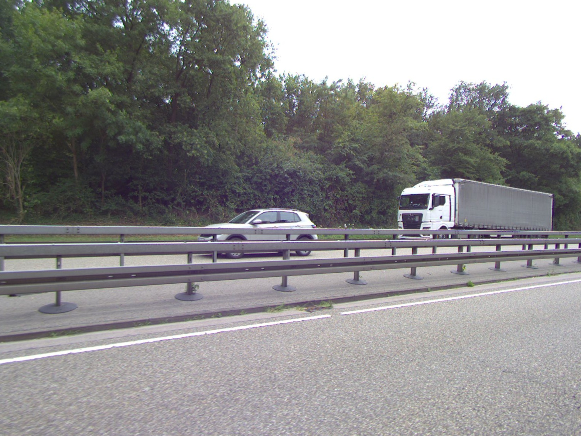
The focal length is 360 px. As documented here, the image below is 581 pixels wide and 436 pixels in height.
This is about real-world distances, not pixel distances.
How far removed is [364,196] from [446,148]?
16.7 meters

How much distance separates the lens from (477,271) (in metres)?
10.8

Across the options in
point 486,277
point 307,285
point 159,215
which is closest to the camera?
point 307,285

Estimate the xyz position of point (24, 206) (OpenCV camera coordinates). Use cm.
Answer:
(-1483, -60, 1972)

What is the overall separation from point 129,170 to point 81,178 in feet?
8.51

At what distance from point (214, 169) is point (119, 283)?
67.6 feet

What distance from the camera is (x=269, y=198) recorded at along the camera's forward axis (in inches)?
1052

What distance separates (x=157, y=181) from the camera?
75.8 ft

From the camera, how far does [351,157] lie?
31.3m

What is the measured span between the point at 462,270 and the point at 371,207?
22.1 meters

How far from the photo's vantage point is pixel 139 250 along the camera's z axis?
5.91 metres

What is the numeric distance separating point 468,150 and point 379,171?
1608 cm

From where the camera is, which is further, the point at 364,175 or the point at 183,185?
the point at 364,175

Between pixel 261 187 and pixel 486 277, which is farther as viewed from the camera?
pixel 261 187

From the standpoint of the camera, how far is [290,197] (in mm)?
28092

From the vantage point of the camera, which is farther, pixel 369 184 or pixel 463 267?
pixel 369 184

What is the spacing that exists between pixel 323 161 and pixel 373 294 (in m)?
26.9

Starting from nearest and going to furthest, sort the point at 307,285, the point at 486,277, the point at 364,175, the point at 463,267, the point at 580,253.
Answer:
the point at 307,285, the point at 486,277, the point at 463,267, the point at 580,253, the point at 364,175

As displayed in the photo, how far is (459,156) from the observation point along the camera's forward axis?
39.2 metres

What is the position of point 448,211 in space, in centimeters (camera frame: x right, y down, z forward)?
(998, -36, 2350)

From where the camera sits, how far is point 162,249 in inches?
239

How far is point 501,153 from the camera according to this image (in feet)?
163

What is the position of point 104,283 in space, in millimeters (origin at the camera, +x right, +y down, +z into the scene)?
(-2828, 965, 5411)
